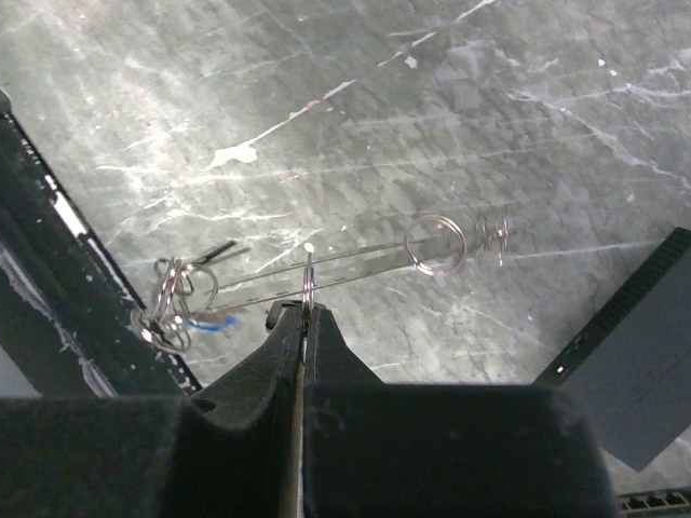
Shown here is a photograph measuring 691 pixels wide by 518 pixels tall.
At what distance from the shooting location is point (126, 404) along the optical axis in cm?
3.3

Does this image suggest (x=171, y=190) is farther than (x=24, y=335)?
No

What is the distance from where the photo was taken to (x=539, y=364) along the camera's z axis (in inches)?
14.31

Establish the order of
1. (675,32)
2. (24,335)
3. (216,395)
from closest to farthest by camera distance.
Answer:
(216,395) → (675,32) → (24,335)

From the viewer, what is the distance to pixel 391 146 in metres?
0.32

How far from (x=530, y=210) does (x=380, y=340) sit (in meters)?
0.14

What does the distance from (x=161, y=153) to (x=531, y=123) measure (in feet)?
0.83

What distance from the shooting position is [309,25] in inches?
11.77

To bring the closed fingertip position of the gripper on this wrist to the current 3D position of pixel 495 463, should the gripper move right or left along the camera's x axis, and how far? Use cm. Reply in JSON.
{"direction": "right", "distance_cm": 2.1}

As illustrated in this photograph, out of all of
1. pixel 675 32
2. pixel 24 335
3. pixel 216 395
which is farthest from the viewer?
pixel 24 335

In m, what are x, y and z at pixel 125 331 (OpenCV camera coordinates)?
(-0.171, 0.057, 0.357)

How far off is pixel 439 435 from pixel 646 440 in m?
0.41

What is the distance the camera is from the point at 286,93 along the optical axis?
31.1 centimetres

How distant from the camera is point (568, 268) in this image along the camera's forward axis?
342 mm

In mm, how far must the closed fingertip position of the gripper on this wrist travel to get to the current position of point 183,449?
116

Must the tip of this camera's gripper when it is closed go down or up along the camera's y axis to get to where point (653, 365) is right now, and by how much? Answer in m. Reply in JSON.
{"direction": "down", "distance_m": 0.057}

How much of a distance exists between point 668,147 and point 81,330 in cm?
44.4

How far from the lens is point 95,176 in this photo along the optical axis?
326mm

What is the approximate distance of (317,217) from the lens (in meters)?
0.33

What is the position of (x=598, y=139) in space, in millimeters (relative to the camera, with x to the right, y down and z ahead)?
(169, -80, 318)

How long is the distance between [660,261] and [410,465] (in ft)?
1.20

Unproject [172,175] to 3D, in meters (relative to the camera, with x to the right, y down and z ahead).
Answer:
(-0.123, -0.059, 0.326)

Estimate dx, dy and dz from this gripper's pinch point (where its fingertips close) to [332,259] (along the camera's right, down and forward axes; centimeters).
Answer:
(0.1, -1.8, 19.3)

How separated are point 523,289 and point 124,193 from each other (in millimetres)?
297

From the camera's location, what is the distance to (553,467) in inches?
1.20

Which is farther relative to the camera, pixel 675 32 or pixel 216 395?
pixel 675 32
